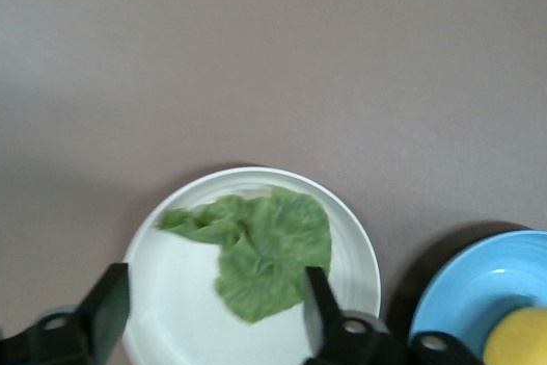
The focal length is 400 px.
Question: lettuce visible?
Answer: yes

